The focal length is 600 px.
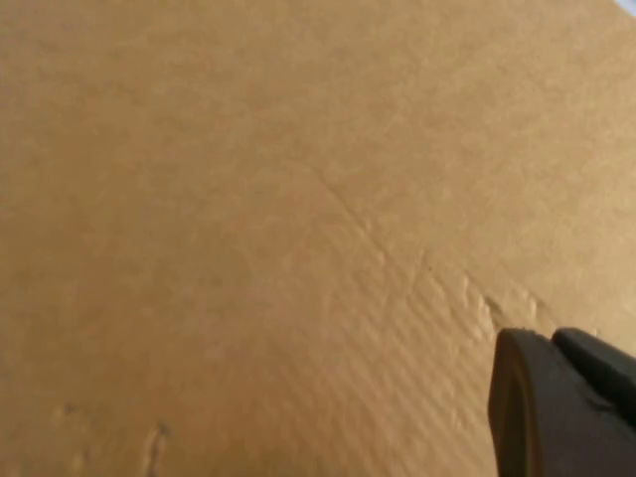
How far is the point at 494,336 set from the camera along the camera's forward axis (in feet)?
0.543

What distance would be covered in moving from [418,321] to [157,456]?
74mm

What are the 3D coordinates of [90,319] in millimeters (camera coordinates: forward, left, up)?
(150, 55, -19)

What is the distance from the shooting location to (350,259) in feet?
0.561

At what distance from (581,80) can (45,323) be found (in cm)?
20.0

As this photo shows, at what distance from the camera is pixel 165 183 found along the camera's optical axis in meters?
0.175

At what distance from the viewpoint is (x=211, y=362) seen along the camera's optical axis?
0.487ft

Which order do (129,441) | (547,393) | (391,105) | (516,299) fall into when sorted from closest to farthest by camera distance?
(547,393), (129,441), (516,299), (391,105)

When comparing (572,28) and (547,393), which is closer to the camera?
(547,393)

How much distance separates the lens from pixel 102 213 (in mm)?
167

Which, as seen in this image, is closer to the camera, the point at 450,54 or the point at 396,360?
the point at 396,360

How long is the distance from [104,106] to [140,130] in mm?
14

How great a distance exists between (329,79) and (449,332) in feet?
0.320

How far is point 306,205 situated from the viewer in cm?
17.9

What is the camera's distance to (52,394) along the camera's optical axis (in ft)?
0.455

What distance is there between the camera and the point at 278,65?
0.208m

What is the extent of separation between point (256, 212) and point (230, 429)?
0.063 metres

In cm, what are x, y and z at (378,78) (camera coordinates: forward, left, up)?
(21.2, -2.3, 5.8)

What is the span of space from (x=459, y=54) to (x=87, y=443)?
0.180 m

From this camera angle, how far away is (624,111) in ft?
0.726

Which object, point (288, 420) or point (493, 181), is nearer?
point (288, 420)

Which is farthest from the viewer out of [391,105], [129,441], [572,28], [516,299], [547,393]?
[572,28]

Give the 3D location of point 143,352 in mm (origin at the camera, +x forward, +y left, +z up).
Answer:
(147, 41, -26)
